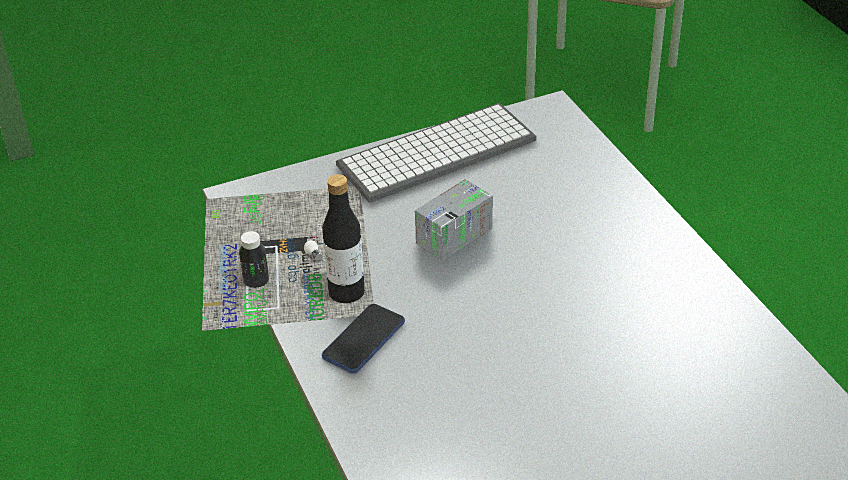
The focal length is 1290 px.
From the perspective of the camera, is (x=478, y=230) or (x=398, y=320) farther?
(x=478, y=230)

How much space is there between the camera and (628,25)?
445.0 centimetres

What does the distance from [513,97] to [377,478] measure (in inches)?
96.93

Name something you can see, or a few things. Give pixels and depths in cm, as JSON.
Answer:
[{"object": "bottle", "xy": [342, 245], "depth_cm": 202.6}, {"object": "box", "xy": [454, 219], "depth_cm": 214.8}]

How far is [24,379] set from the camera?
3.236 meters

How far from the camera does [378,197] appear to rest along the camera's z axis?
7.571 ft

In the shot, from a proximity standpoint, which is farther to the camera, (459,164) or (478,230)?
(459,164)

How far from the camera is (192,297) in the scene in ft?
11.325

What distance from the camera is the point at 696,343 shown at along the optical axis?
79.45 inches

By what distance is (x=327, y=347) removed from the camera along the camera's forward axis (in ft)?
6.625

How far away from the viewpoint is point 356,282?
2.086 m

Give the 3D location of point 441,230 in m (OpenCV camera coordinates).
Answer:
(0.029, -0.016, 2.138)

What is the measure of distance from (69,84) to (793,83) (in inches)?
92.97

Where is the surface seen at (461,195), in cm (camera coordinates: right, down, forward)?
(6.4, -7.6, 219.6)

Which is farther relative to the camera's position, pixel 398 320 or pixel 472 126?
pixel 472 126

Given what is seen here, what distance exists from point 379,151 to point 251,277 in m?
0.404

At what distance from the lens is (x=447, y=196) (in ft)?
7.201

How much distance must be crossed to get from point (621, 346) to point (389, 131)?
209.5 cm
